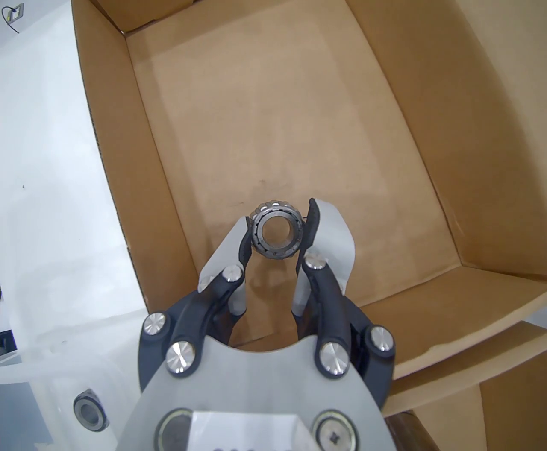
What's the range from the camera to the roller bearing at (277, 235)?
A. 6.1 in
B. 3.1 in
A

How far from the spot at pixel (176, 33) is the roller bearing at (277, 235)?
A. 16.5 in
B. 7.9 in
B

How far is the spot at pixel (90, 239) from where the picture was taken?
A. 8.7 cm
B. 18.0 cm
B

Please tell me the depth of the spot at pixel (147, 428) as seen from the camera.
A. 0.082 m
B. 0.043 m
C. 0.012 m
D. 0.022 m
B

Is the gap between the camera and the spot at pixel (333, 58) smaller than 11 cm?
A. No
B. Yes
A

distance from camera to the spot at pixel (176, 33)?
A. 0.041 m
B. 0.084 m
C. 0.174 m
C

